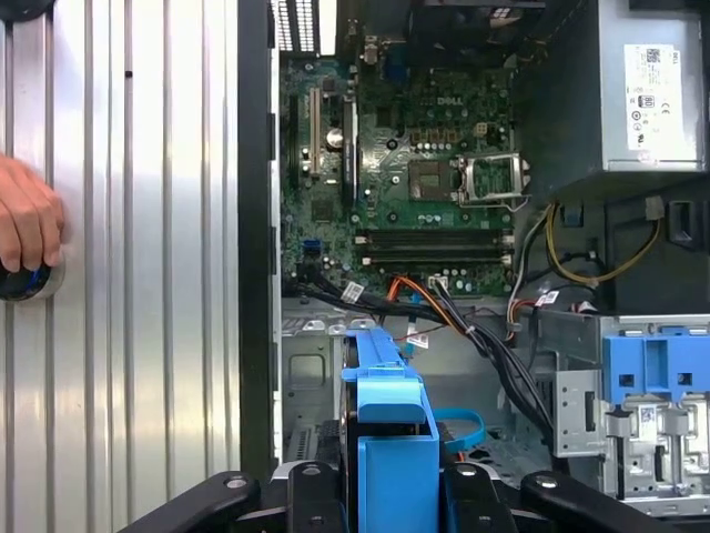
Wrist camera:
The surface at (82,130) or the surface at (639,369): which one is farther away from the camera?
a. the surface at (639,369)
b. the surface at (82,130)
-> b
Determine whether the small round black knob at pixel (23,283) is positioned at a distance of less than 71 centimeters from the camera.
a. Yes
b. No
-> a
Distance of the surface at (699,292) relative to the small round black knob at pixel (23,283)?
a. 272.1 centimeters
b. 125.8 centimeters
c. 58.2 centimeters
-> c
How far do you reckon the surface at (193,27) is from the surface at (82,130)?
a. 15.9 centimeters
b. 64.9 centimeters
c. 131.2 centimeters
d. 32.1 centimeters
-> a
Checking: how far is the surface at (129,264) from the surface at (639,369)?
a. 162.4 centimeters
b. 24.4 centimeters
c. 86.4 centimeters
d. 45.9 centimeters
-> d
nearer the camera? the surface at (699,292) or the surface at (375,414)
a. the surface at (699,292)
b. the surface at (375,414)
-> b
The surface at (193,27) — depth?
a. 46.2 centimeters
b. 70.5 centimeters
c. 107.6 centimeters
d. 30.3 centimeters
-> a
In this photo, does the surface at (129,264) lie less than 110 centimeters from the point the shot was taken from?
a. No
b. Yes
-> b
